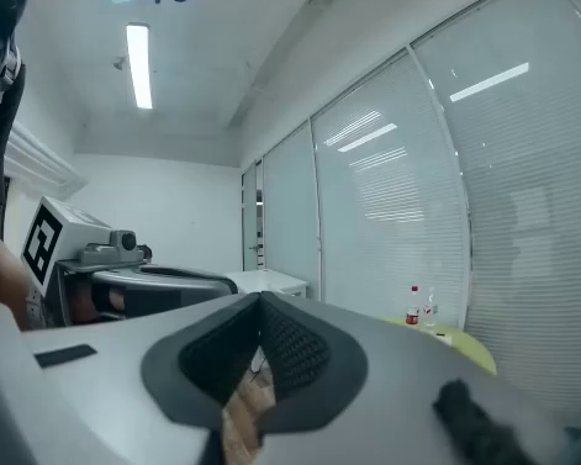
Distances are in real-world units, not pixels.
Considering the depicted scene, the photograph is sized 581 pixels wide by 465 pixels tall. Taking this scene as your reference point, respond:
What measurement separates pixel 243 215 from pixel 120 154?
2511mm

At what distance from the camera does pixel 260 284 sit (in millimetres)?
1761

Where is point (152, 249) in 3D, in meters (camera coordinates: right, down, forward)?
(-2.236, 0.362, 2.572)

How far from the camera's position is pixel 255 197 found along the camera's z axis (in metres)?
2.804

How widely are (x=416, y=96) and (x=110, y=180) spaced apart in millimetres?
3974

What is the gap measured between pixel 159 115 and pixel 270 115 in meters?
2.148

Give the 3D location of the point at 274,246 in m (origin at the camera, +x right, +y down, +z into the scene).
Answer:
(-0.203, 0.178, 2.419)

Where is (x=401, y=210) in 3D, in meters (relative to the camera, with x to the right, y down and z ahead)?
(0.710, -0.121, 1.128)

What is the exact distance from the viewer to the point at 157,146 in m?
2.518

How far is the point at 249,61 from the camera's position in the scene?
1.811 m

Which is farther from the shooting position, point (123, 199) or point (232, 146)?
point (232, 146)

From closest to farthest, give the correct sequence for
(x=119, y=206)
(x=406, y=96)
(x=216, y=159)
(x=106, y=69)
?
(x=406, y=96)
(x=106, y=69)
(x=119, y=206)
(x=216, y=159)

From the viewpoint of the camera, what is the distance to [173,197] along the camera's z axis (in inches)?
107.77

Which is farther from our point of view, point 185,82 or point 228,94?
point 228,94

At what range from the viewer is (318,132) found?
1.663 m

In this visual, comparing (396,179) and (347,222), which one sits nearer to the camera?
(396,179)

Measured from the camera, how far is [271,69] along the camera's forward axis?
6.993 ft

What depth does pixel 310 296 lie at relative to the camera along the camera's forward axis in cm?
185.5

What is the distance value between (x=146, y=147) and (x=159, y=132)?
0.384 meters

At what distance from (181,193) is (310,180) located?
2.313 metres

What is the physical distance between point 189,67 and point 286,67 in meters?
1.383

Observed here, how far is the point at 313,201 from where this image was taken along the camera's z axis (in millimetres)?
1786

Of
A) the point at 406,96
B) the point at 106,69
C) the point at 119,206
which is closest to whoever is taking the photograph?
the point at 406,96
